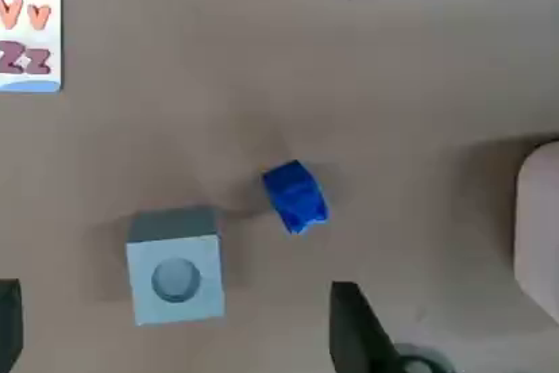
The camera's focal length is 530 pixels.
Input: Tell me whether the grey cube-shaped block sits left of the fingers.
Output: yes
Input: Could you tell me how far to the left or right the blue toy at pixel (x=296, y=197) is from the fingers? Give it in cm. Roughly is fine. Digits only. Use signs: + is right.
Output: 9
Input: tcp to the blue toy at pixel (x=296, y=197) along the approach axis, how far
Give it in cm. Roughly is fine. Digits only.
Output: 36
Input: Along the line the hand is pointing, how far ahead of the fingertips does the grey cube-shaped block lie? Give it in cm. Roughly is fine. Digits only.
Output: 34
